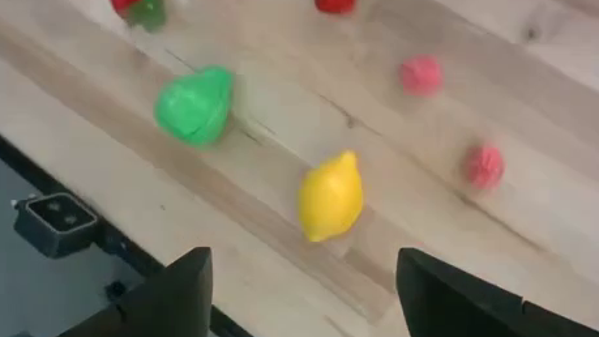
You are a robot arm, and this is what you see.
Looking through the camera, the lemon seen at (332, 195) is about 276 millimetres away.
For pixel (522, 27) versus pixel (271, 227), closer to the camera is pixel (522, 27).
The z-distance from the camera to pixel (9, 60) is 370 millimetres.
